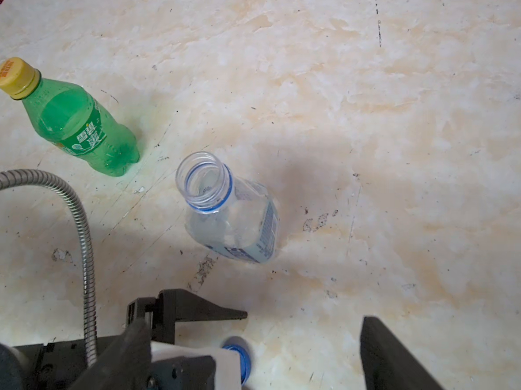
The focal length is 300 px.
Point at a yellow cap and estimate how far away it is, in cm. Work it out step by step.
Location: (16, 77)
Edges: (5, 92), (27, 64)
Size in the image = sqrt((27 - 5)**2 + (92 - 64)**2) = 36 px
Physical size ~ 2.9 cm
Depth = focal length * physical size / size in the image = 300 * 2.9 / 36 = 24.2 cm
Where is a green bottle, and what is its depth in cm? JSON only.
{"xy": [72, 121], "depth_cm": 29.6}
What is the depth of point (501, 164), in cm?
29.2
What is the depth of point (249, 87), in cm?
39.7
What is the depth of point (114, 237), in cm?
35.2
